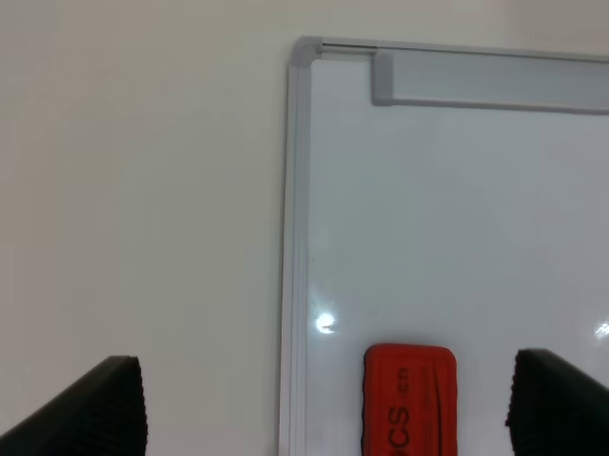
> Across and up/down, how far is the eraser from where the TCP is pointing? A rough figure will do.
Translate 6 cm right and 16 cm down.
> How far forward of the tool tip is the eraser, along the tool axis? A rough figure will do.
Estimated 19 cm.
